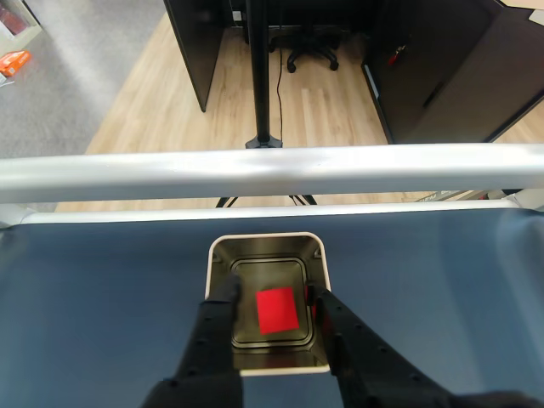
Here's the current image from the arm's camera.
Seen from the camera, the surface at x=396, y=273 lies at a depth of 226 mm.
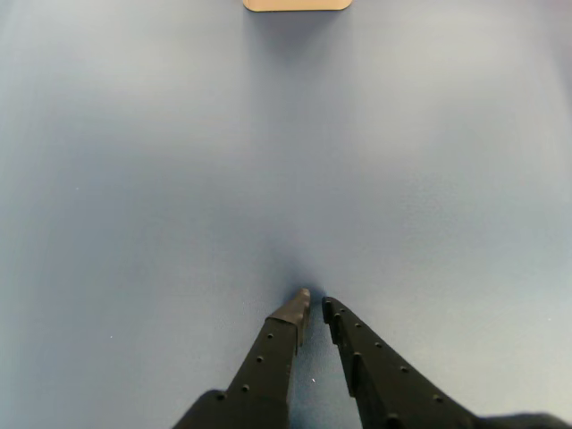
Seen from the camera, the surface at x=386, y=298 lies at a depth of 118 mm.
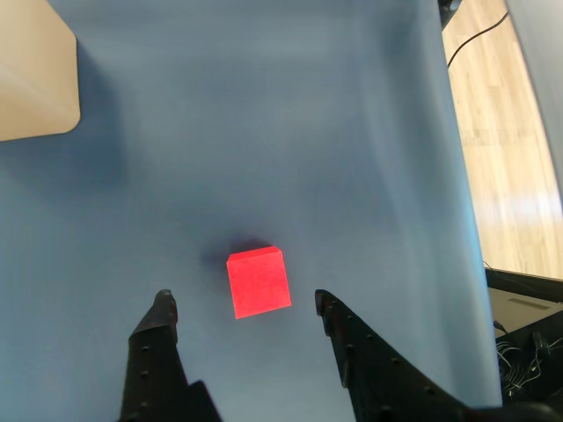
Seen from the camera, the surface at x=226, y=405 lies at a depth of 163 mm.
